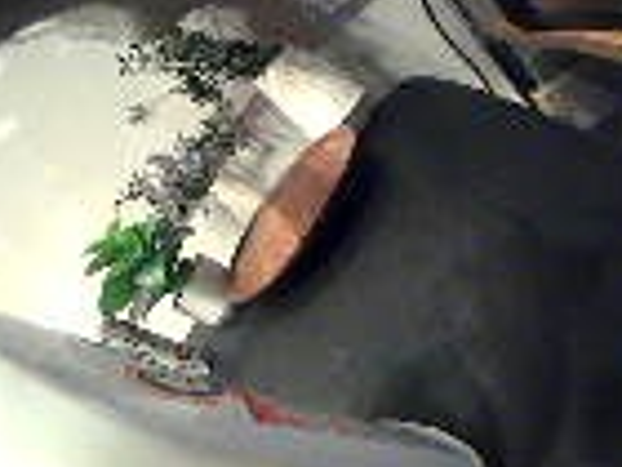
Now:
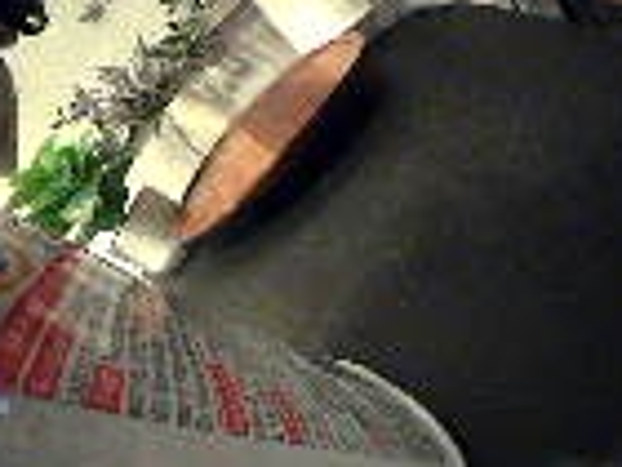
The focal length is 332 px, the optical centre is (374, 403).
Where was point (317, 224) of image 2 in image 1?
[333, 286]
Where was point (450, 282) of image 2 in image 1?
[411, 322]
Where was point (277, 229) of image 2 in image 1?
[307, 289]
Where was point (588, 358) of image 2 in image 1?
[483, 358]
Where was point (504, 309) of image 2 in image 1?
[439, 336]
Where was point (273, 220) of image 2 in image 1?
[303, 282]
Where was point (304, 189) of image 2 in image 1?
[323, 258]
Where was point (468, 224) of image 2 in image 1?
[422, 283]
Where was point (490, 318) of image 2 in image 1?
[431, 342]
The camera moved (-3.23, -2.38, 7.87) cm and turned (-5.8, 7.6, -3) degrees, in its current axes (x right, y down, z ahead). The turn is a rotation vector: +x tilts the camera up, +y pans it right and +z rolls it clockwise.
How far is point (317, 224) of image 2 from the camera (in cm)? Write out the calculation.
In image 1: (333, 286)
Lens distortion: too large to triangulate
Depth by eye: about 19.8 cm
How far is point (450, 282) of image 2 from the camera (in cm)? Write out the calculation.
In image 1: (411, 322)
Lens distortion: small
With the camera's turn undone = (411, 322) rotated by (5.8, -7.6, 3) degrees = (372, 287)
Disparity in x = 372 - 450 = -78 px
Pixels from centre = 372 - 374 = -2 px
Depth = (focal length * move right - pixels from centre * move ahead) / disparity = (332 * (-3.23) - (-2) * 7.87) / (-78) = (-1072.36 - (-15.74)) / (-78) = -1056.62 / (-78) = 13.5 cm
